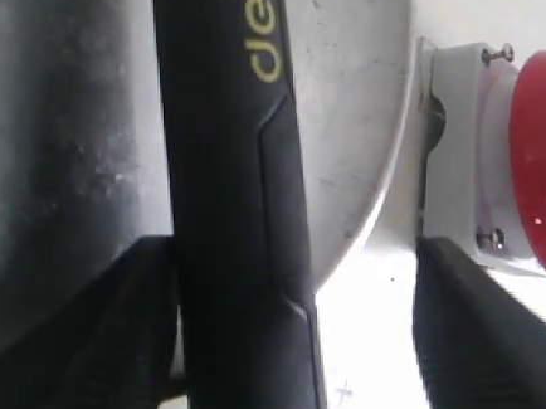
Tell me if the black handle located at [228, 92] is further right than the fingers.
no

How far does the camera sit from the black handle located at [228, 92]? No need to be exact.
around 10 centimetres

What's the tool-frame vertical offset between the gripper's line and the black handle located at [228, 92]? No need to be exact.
4 centimetres up

